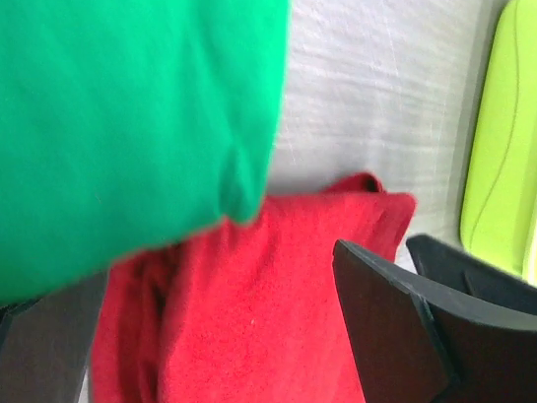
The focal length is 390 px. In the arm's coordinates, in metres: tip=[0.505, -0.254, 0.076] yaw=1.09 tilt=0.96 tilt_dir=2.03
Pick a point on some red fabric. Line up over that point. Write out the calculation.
Red fabric: pixel (223, 334)
Where the gripper would land: (195, 237)
Offset right in the picture ≈ 0.017 m
Offset up in the picture ≈ -0.050 m
Picture right, in the arm's axes = (cos(yaw), sin(yaw)) = (cos(1.09), sin(1.09)) = (0.462, 0.887)
Picture up, in the arm's axes = (-sin(yaw), cos(yaw)) = (-0.887, 0.462)
Move = offset right × picture right + offset up × picture up = 0.017 × (0.462, 0.887) + (-0.050) × (-0.887, 0.462) = (0.052, -0.008) m
New position = tip + move = (0.505, -0.254) + (0.052, -0.008) = (0.557, -0.262) m
Length of the move = √(0.052² + (-0.008)²) = 0.053 m
Lined up already (within 0.02 m)? 0.053 ≥ 0.02, so no
